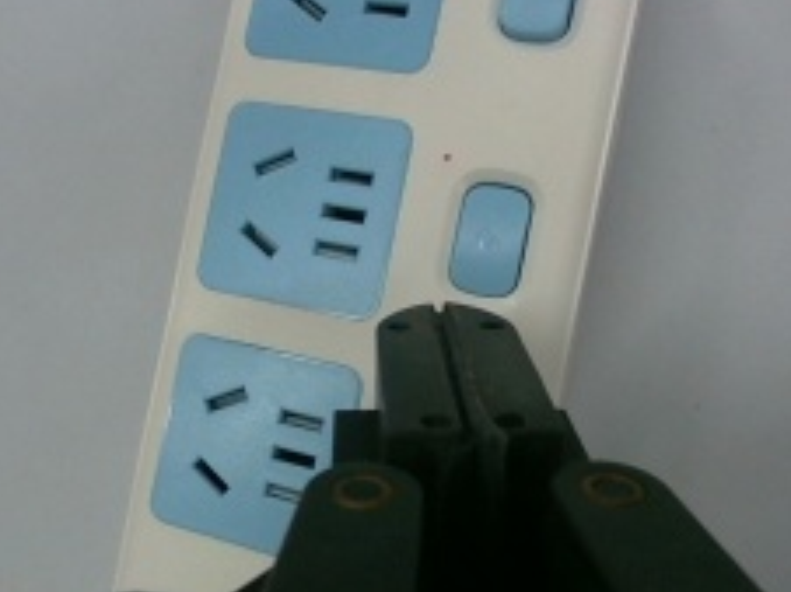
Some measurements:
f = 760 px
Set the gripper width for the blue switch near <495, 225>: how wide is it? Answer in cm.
1.1 cm
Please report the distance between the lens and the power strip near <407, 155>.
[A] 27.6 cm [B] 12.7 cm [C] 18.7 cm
[B] 12.7 cm
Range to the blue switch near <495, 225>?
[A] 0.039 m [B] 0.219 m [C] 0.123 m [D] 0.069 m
[C] 0.123 m
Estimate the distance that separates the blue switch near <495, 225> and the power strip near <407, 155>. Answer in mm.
19 mm
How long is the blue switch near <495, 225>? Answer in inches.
0.7 in
